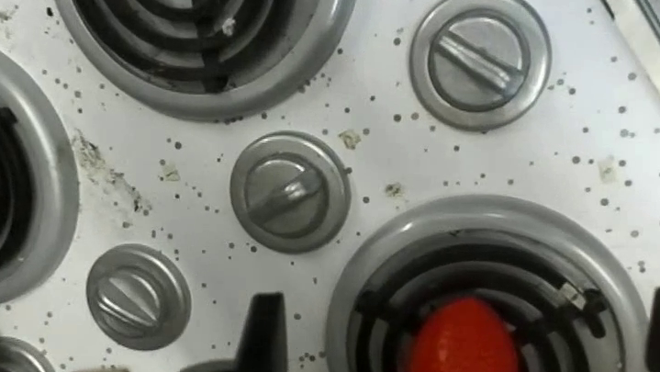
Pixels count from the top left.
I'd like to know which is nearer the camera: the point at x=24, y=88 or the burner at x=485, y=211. Pretty sure it's the burner at x=485, y=211.
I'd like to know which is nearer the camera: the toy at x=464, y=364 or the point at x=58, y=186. Pretty sure it's the toy at x=464, y=364.
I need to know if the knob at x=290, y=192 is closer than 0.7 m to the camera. Yes.
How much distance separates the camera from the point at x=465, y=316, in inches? The point at x=465, y=316 sits about 10.2 in away.
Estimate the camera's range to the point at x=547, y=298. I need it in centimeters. 26.3 cm.
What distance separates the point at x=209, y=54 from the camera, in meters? It's about 0.290 m away.
